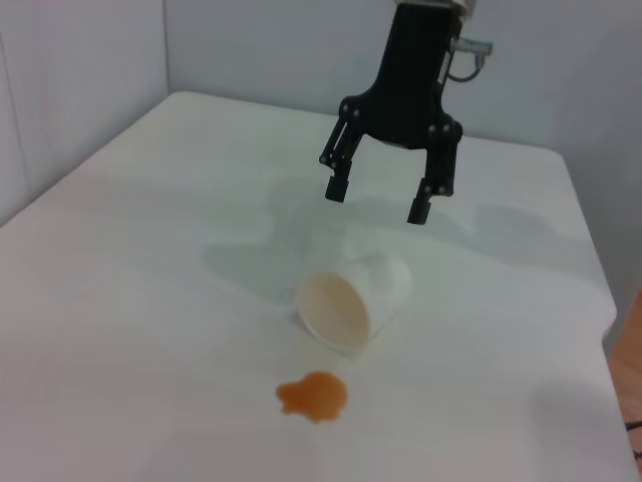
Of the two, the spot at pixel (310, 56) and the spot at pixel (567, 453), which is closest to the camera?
spot at pixel (567, 453)
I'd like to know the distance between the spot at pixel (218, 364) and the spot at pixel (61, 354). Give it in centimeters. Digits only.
11.7
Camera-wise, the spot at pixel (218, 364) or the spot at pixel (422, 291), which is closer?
spot at pixel (218, 364)
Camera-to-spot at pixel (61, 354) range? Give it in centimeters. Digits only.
46.4
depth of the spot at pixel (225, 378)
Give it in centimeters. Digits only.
46.1
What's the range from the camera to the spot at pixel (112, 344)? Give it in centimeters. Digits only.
47.8
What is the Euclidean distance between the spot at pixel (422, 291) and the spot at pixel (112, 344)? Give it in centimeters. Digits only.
28.1
